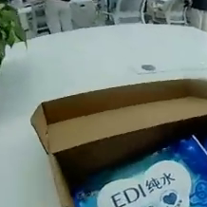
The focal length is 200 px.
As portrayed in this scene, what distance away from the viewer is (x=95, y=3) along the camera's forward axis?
9.192 feet

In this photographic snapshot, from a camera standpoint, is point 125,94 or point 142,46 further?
point 142,46

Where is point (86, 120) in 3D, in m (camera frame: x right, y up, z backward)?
(-0.025, -0.025, -0.305)

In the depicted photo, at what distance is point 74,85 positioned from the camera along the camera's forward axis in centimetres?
48.3

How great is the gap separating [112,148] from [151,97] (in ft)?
0.64

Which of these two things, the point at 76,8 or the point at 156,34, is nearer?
the point at 156,34

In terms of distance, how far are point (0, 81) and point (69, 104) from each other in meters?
0.35

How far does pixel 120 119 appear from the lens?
0.28 m

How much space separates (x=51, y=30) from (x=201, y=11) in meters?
2.34

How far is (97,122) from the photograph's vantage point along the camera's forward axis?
0.27m

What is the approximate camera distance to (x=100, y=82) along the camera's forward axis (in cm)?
49.1

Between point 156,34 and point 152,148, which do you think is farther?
point 156,34

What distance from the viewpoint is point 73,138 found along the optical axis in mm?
219

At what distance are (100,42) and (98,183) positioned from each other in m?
0.66

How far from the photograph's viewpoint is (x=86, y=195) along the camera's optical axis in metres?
0.20

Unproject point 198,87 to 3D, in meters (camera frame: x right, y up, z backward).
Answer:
(0.187, 0.041, -0.373)

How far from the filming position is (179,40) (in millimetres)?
831
